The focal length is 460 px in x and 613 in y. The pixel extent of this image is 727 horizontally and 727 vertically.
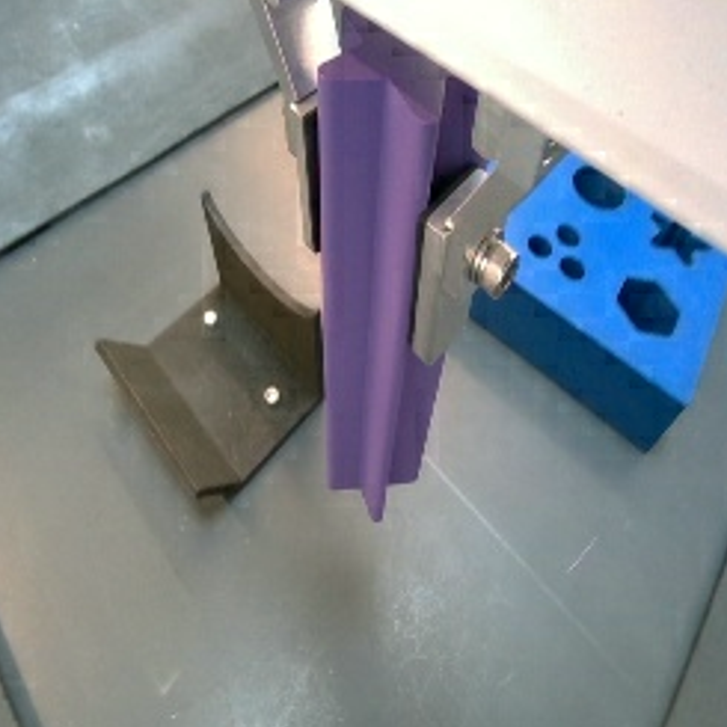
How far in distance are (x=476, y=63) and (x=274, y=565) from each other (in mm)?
260

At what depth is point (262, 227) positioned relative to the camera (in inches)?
16.49

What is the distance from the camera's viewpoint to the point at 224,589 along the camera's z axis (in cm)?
28.0

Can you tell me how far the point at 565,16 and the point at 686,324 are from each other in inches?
12.65

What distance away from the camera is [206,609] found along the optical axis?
0.274 meters

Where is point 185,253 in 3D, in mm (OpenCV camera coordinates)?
(-155, -72, 400)

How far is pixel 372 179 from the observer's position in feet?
0.392

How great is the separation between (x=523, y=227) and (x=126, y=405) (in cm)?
31.4

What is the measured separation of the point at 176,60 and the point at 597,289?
0.422 m

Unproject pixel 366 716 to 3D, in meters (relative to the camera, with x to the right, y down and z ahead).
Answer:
(0.002, 0.146, 0.253)

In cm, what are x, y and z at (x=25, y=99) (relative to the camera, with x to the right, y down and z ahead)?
(-29.6, -17.3, 39.9)

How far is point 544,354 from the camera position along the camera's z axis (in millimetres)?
346

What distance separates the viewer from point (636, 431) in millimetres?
325

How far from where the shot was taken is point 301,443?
325 millimetres

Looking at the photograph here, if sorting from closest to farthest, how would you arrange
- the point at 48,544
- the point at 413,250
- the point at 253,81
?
the point at 413,250 → the point at 48,544 → the point at 253,81

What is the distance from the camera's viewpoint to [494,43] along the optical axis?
0.071 m

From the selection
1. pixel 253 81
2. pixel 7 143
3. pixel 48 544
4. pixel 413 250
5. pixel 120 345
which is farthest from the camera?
pixel 253 81

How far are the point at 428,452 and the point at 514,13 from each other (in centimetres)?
27.1

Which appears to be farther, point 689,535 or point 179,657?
point 689,535

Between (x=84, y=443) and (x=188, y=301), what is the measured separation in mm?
112

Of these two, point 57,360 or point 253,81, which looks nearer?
point 57,360

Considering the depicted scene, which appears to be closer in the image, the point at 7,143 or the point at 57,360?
the point at 57,360

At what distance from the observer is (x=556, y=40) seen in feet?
0.215
